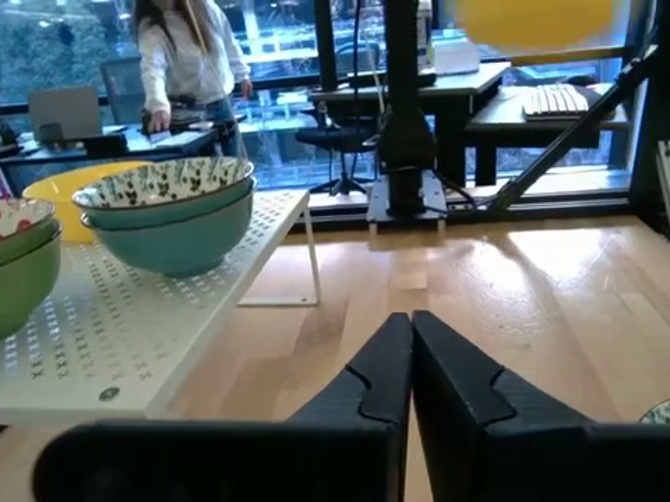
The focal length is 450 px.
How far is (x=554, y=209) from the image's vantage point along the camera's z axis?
0.681 m

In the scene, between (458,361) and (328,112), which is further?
(328,112)

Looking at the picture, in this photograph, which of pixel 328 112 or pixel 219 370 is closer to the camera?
pixel 219 370

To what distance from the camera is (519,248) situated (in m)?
0.613

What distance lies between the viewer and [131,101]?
3.124 meters

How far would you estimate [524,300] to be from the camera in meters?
0.499

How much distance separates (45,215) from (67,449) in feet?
1.067

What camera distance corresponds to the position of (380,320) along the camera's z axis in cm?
50.4

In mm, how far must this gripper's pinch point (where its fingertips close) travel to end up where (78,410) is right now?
195

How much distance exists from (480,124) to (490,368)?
110.0 cm

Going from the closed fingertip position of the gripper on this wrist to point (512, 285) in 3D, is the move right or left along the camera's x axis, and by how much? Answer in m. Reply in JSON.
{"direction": "right", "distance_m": 0.196}

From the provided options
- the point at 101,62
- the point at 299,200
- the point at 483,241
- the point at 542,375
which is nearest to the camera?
the point at 542,375

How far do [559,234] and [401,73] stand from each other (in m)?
0.328

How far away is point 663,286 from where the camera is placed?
0.485 m

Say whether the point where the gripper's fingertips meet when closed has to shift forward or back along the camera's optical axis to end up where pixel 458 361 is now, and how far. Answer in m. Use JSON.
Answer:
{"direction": "back", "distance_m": 0.033}

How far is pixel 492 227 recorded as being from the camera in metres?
0.687

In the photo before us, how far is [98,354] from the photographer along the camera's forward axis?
0.877ft

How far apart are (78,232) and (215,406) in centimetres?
20.3

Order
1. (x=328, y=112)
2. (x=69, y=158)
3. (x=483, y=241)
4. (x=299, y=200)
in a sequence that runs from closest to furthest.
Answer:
(x=299, y=200) < (x=483, y=241) < (x=328, y=112) < (x=69, y=158)

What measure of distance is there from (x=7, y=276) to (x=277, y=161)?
121.90 inches

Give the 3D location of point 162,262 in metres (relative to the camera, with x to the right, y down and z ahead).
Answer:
(-0.115, 0.008, 0.313)

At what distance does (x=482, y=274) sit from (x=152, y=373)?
16.84 inches

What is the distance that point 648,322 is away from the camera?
0.434m

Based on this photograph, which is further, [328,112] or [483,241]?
[328,112]

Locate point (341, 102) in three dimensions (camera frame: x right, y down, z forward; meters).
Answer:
(0.019, -0.392, 1.198)

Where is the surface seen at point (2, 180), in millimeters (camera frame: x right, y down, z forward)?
(-1875, -398, 2690)

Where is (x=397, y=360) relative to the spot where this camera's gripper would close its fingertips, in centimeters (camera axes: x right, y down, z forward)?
(-0.8, -0.2, -3.2)
